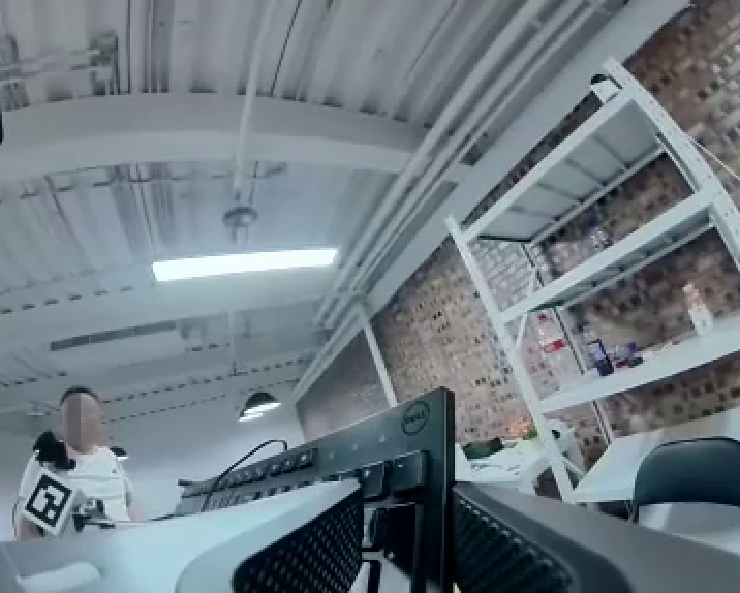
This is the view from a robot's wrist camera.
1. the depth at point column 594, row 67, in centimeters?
126.0
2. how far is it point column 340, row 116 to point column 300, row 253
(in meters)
0.888
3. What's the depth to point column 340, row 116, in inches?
69.9
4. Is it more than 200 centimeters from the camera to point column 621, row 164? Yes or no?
no
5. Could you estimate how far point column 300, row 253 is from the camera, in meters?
2.087
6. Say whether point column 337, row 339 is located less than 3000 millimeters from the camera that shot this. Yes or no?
no
